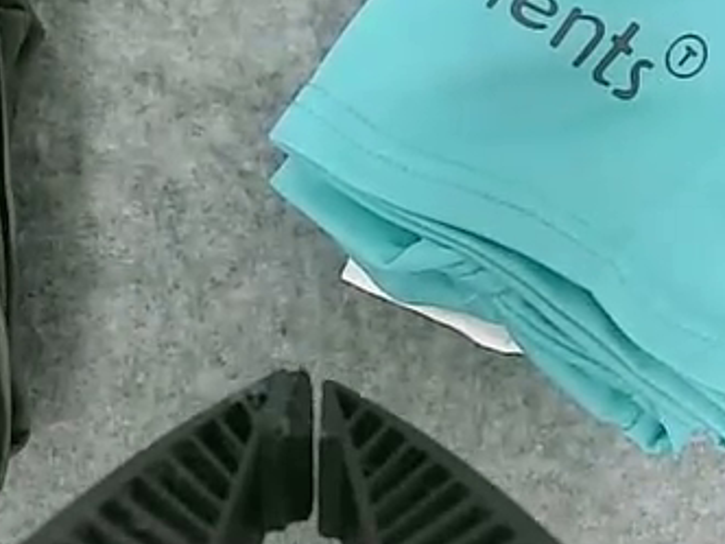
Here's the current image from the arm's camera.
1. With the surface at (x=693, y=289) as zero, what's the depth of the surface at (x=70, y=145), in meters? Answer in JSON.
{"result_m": 0.036}
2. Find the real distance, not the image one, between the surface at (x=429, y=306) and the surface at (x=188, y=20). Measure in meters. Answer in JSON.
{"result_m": 0.108}
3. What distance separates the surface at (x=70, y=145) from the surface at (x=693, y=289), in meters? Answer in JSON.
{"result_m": 0.172}
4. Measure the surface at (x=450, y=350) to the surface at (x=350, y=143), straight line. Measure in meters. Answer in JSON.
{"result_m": 0.079}
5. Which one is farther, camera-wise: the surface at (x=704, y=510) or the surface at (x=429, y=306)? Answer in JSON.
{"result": "surface at (x=704, y=510)"}
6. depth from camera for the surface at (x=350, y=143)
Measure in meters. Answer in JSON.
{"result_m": 0.247}
